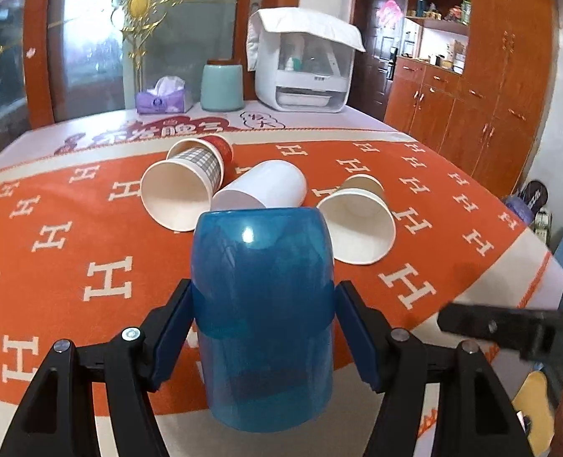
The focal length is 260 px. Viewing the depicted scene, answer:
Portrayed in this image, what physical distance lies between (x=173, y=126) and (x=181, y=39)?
0.348 m

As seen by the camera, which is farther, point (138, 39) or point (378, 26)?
point (378, 26)

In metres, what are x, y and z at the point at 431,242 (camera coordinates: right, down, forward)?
(0.181, 0.019, 0.271)

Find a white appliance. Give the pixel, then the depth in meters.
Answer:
(303, 73), 0.565 meters

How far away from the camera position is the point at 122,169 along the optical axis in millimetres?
317

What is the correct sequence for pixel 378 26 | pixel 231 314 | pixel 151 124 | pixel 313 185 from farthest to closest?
pixel 378 26 → pixel 151 124 → pixel 313 185 → pixel 231 314

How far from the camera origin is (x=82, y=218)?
0.745 ft

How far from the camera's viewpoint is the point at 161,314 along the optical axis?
0.085m

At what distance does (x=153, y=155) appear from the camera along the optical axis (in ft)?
1.183

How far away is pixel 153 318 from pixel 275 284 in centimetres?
4.7

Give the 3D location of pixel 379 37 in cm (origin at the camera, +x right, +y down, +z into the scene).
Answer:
(125.6, -232.6, 236.2)

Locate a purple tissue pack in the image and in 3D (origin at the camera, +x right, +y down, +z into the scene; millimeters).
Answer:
(161, 98), at (-291, -317, 521)

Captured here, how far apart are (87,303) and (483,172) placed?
2047 millimetres

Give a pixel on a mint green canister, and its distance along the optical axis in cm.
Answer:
[223,87], 54.3 cm

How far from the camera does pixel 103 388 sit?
0.112m

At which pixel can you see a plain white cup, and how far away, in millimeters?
(262, 192), 210 millimeters

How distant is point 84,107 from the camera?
542 millimetres

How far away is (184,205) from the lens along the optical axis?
0.235 metres

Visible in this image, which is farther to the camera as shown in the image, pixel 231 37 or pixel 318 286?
pixel 231 37

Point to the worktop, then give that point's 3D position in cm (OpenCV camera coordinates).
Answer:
[65,277], at (-19.1, 4.8, 16.6)

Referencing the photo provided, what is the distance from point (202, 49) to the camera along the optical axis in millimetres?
601

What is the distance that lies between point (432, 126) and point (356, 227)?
2005 millimetres

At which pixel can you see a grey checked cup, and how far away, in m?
(184, 190), 0.225 m
